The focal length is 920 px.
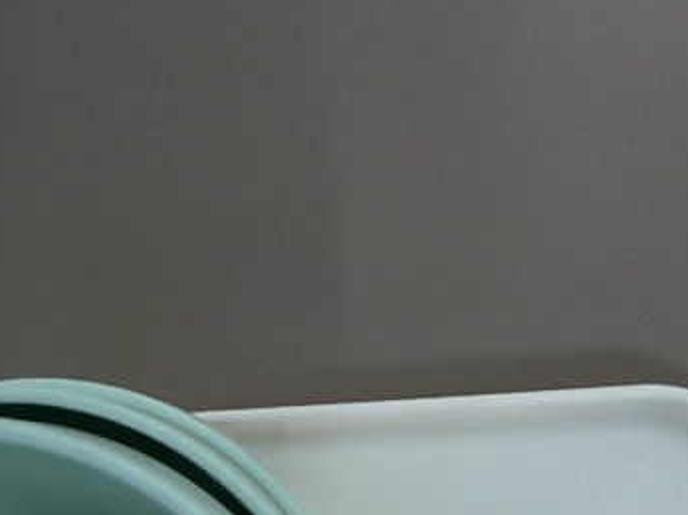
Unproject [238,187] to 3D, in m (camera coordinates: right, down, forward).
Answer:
(-0.028, -0.019, 0.246)

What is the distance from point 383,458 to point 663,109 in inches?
4.47

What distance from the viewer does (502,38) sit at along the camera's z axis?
244 mm

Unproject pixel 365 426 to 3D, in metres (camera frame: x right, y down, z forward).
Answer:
(0.006, 0.044, 0.238)

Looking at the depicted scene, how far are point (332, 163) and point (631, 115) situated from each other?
0.251ft

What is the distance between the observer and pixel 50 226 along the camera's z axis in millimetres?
248

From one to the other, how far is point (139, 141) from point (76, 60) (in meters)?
0.028

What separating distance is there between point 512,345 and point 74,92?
0.136 meters

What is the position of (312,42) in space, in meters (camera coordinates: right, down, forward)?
(-0.009, -0.056, 0.246)

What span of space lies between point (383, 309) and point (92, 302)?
7.9 cm

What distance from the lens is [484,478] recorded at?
0.237 meters

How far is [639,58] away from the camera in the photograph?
9.52 inches

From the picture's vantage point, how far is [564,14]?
0.798ft

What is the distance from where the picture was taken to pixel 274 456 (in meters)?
0.239

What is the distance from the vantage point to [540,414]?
236mm

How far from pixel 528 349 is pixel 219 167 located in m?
0.094

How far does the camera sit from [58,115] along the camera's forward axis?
9.80 inches

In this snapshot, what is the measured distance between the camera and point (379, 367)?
24.2 cm
